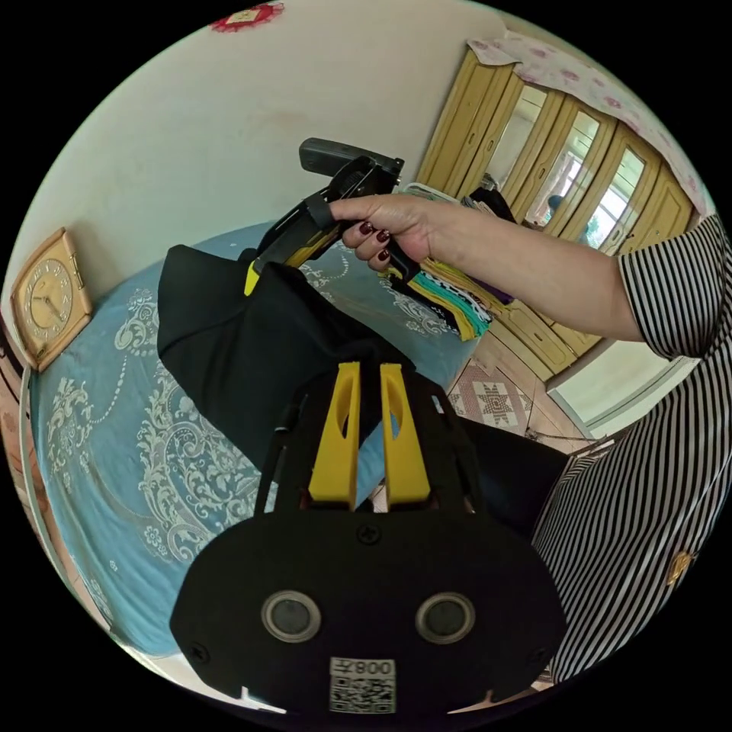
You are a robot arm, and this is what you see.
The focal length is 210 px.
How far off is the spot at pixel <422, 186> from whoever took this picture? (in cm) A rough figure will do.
The depth is 114 centimeters.
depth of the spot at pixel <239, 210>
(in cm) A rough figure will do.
It's roughly 65 centimeters from the lens.
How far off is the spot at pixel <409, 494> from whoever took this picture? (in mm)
Close to 62 millimeters.
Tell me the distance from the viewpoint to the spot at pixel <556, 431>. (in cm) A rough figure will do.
Its depth is about 135 centimeters.
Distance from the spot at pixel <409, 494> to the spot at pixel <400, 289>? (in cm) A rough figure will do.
About 69 centimeters, straight-line.
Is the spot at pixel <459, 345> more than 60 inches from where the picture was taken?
Nope
